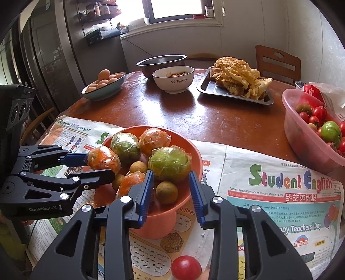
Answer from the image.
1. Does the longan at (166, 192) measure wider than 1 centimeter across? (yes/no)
yes
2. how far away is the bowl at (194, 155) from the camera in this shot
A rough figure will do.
about 16 centimeters
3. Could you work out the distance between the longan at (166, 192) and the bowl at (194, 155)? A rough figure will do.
about 6 centimeters
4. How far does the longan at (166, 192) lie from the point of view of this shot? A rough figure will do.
about 13 centimeters
